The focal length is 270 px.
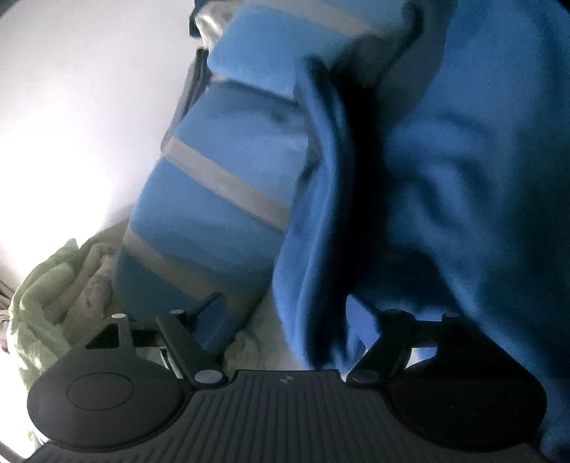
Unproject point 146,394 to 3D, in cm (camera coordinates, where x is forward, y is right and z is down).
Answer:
(4.9, -3.4, 3.9)

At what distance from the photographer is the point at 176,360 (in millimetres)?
65

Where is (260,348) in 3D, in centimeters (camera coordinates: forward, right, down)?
(41.6, -4.3, 18.9)

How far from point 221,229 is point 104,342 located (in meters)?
0.349

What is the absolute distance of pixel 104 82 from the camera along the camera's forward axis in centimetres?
55.4

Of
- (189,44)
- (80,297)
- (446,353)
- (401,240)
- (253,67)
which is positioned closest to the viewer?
(446,353)

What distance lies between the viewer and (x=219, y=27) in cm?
43.7

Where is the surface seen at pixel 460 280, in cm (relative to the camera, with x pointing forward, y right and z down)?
(14.9, 11.9, 3.0)

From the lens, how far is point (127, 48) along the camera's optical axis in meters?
0.529

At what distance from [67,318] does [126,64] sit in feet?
2.343

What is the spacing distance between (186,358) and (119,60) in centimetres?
87.9

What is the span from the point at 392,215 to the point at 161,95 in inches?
28.09

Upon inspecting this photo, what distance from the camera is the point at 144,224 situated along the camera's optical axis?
42.4 cm

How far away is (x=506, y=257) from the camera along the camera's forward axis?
12.1cm

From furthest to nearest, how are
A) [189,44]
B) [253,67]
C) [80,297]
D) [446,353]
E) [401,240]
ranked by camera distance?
[189,44], [80,297], [253,67], [401,240], [446,353]

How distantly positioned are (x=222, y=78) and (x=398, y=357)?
53.9cm

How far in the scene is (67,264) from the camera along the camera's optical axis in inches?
20.66

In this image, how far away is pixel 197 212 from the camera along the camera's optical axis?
0.412m

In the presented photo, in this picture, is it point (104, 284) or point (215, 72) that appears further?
point (104, 284)

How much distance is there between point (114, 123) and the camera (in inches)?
24.09

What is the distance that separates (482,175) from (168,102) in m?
0.759

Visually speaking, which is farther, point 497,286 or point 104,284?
point 104,284

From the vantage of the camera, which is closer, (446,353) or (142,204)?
(446,353)
